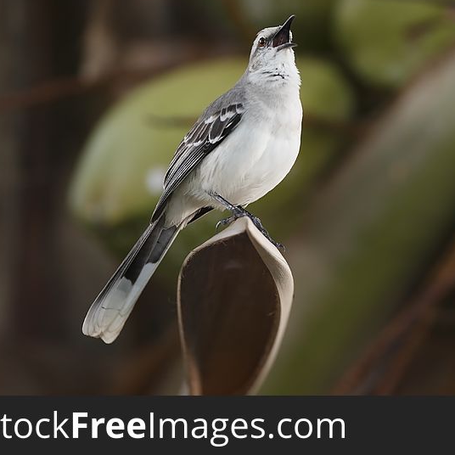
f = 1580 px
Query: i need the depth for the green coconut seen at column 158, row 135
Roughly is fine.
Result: 54in
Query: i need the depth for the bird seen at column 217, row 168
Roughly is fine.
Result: 36in
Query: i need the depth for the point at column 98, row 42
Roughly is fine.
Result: 66in
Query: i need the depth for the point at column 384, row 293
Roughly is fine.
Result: 59in
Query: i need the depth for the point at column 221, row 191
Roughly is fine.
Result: 36in
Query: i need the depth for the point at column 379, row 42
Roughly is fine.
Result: 61in
